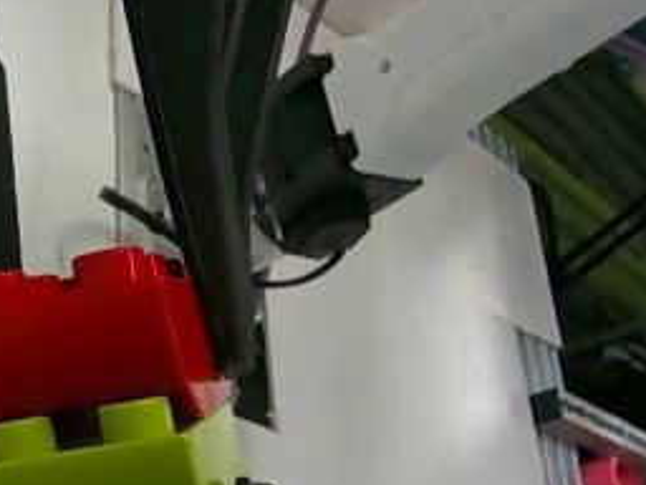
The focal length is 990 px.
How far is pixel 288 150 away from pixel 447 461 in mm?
361

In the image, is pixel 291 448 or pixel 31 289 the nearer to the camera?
pixel 31 289

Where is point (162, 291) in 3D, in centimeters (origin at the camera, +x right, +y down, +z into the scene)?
(-1.9, 0.6, 11.9)

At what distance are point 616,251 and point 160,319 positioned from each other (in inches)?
148.98

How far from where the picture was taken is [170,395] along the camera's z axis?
0.397 ft

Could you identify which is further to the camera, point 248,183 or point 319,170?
point 319,170

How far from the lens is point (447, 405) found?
2.688 feet

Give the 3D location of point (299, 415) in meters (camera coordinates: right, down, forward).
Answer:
(-0.016, 0.113, 0.647)

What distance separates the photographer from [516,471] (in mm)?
872

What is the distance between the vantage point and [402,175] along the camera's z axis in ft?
1.672

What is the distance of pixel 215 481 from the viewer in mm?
129

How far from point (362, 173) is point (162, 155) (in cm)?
37.0

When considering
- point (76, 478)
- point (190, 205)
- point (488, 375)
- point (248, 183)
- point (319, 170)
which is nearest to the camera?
point (76, 478)

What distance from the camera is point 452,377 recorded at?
84.2cm

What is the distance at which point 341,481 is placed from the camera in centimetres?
65.5

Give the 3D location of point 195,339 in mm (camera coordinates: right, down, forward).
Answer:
(-18, 13, 135)

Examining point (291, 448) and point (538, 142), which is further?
point (538, 142)

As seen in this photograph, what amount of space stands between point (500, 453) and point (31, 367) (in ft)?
2.578

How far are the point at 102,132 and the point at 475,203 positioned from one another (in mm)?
506

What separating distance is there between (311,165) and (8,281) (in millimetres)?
391

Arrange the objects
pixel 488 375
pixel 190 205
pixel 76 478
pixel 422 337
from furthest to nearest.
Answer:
pixel 488 375 > pixel 422 337 > pixel 190 205 > pixel 76 478

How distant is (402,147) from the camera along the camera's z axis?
49.2 centimetres

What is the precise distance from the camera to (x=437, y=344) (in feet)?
2.771
